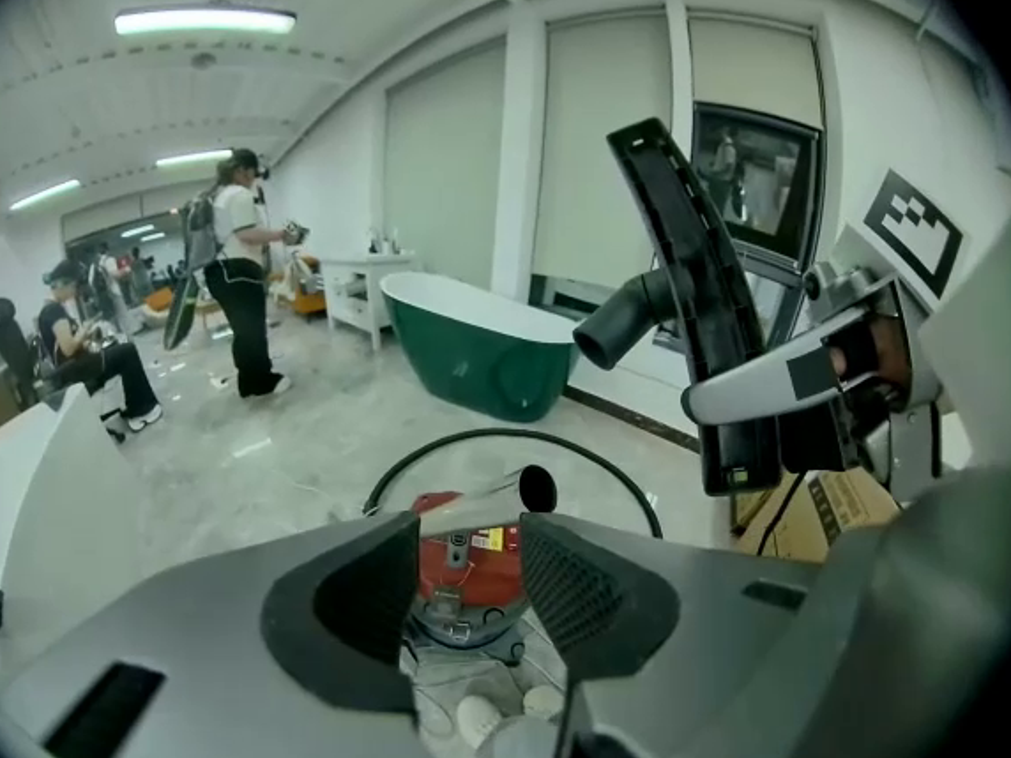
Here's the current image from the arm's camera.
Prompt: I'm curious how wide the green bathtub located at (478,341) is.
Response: About 100 centimeters

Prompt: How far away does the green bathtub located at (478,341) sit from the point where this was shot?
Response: About 126 centimeters

